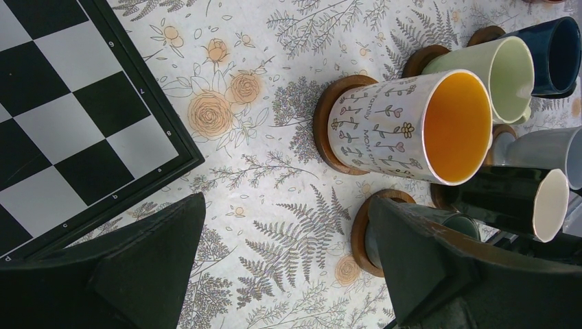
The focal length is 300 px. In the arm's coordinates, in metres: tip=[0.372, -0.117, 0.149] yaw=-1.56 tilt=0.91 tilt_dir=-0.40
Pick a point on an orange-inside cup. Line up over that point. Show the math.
Orange-inside cup: at (457, 116)
Going straight down, the gripper lands at: (220, 179)
Offset right in the image: about 0.180 m
Offset up in the image: about 0.057 m
Image right, in the arm's axes = (cos(yaw), sin(yaw)) = (cos(-1.56), sin(-1.56)) = (0.011, -1.000)
Image up, in the arm's axes = (-sin(yaw), cos(yaw)) = (1.000, 0.011)
Move = offset right * image right + offset up * image up = 0.180 * (0.011, -1.000) + 0.057 * (1.000, 0.011) = (0.059, -0.179) m
New position = tip + move = (0.372, -0.117) + (0.059, -0.179) = (0.431, -0.296) m
Distance to move = sqrt(0.059^2 + (-0.179)^2) = 0.188 m
Lined up to begin with (within 0.02 m)? 0.188 >= 0.02, so no
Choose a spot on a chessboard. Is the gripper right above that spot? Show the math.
Chessboard: at (97, 147)
Going straight down, the gripper lands at: (220, 179)
Offset right in the image: about -0.092 m
Offset up in the image: about 0.028 m
Image right, in the arm's axes = (cos(yaw), sin(yaw)) = (cos(-1.56), sin(-1.56)) = (0.011, -1.000)
Image up, in the arm's axes = (-sin(yaw), cos(yaw)) = (1.000, 0.011)
Move = offset right * image right + offset up * image up = -0.092 * (0.011, -1.000) + 0.028 * (1.000, 0.011) = (0.027, 0.092) m
New position = tip + move = (0.372, -0.117) + (0.027, 0.092) = (0.399, -0.025) m
Distance to move = sqrt(0.027^2 + 0.092^2) = 0.096 m
Lined up (within 0.02 m)? 0.096 >= 0.02, so no
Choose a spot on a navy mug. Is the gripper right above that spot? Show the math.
Navy mug: at (550, 38)
Going straight down, the gripper lands at: (220, 179)
Offset right in the image: about 0.358 m
Offset up in the image: about 0.158 m
Image right, in the arm's axes = (cos(yaw), sin(yaw)) = (cos(-1.56), sin(-1.56)) = (0.011, -1.000)
Image up, in the arm's axes = (-sin(yaw), cos(yaw)) = (1.000, 0.011)
Move = offset right * image right + offset up * image up = 0.358 * (0.011, -1.000) + 0.158 * (1.000, 0.011) = (0.162, -0.356) m
New position = tip + move = (0.372, -0.117) + (0.162, -0.356) = (0.534, -0.473) m
Distance to move = sqrt(0.162^2 + (-0.356)^2) = 0.391 m
Lined up (within 0.02 m)? 0.391 >= 0.02, so no
